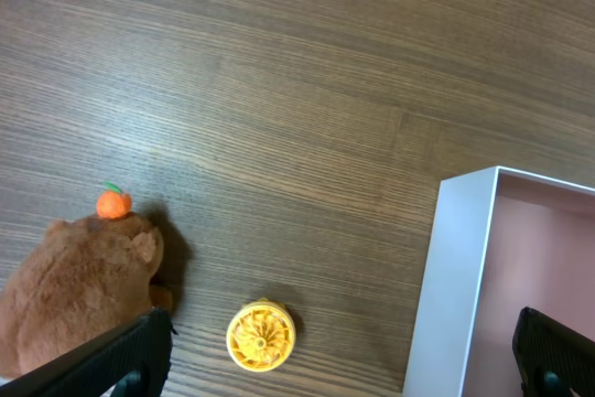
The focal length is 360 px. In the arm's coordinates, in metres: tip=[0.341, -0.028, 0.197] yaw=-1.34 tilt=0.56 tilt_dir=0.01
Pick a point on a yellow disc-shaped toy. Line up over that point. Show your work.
Yellow disc-shaped toy: pixel (260, 338)
Going straight down, the gripper lands at: (309, 260)
Offset right in the picture ≈ -0.037 m
Offset up in the picture ≈ -0.056 m
Picture right, in the arm's axes = (cos(yaw), sin(yaw)) = (cos(-1.34), sin(-1.34)) = (0.229, -0.973)
Picture up, in the arm's axes = (-sin(yaw), cos(yaw)) = (0.973, 0.229)
Move = offset right × picture right + offset up × picture up = -0.037 × (0.229, -0.973) + (-0.056) × (0.973, 0.229) = (-0.063, 0.023) m
Target = tip + move = (0.341, -0.028) + (-0.063, 0.023) = (0.278, -0.005) m
Length of the move = √((-0.063)² + 0.023²) = 0.067 m
Lined up to begin with (within 0.02 m)? 0.067 ≥ 0.02, so no
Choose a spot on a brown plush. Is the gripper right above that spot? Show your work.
Brown plush: pixel (76, 291)
Going straight down, the gripper lands at: (309, 260)
Offset right in the picture ≈ -0.136 m
Offset up in the picture ≈ -0.011 m
Picture right, in the arm's axes = (cos(yaw), sin(yaw)) = (cos(-1.34), sin(-1.34)) = (0.229, -0.973)
Picture up, in the arm's axes = (-sin(yaw), cos(yaw)) = (0.973, 0.229)
Move = offset right × picture right + offset up × picture up = -0.136 × (0.229, -0.973) + (-0.011) × (0.973, 0.229) = (-0.042, 0.130) m
Target = tip + move = (0.341, -0.028) + (-0.042, 0.130) = (0.299, 0.102) m
Length of the move = √((-0.042)² + 0.130²) = 0.137 m
Lined up (within 0.02 m)? 0.137 ≥ 0.02, so no
